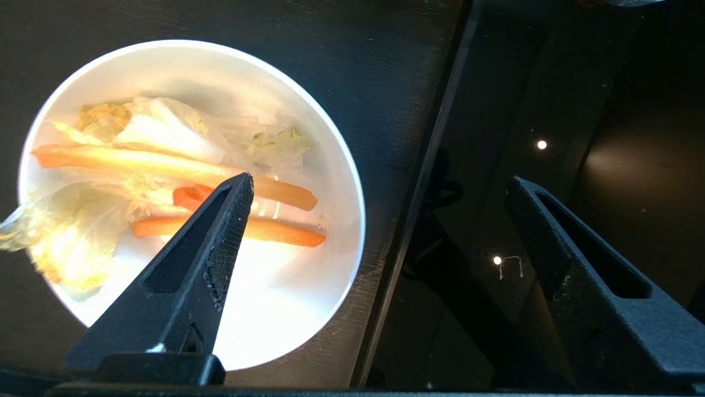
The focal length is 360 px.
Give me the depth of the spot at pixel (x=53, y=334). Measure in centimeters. 19.4 cm
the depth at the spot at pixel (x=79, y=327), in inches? 7.7 in
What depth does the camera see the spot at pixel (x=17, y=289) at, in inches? 7.3 in
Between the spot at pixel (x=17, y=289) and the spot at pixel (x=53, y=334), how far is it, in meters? 0.031 m
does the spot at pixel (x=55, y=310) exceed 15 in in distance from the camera no
